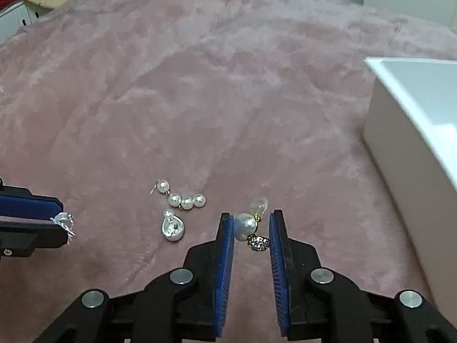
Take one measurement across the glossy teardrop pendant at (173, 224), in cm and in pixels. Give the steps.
Real span ≈ 2.6 cm
Opposite edges: (173, 211), (173, 242)
Span in pixels = 242 − 211 = 31 px
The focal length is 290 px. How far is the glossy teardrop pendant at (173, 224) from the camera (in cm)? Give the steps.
Distance from the camera = focal length × real span ÷ span in pixels = 290 × 2.6 ÷ 31 = 24.3 cm
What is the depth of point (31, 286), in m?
0.17
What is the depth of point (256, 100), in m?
0.35
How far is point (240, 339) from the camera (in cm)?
17.2
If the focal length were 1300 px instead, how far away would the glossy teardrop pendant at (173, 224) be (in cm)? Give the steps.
Distance from the camera = focal length × real span ÷ span in pixels = 1300 × 2.6 ÷ 31 = 109.0 cm
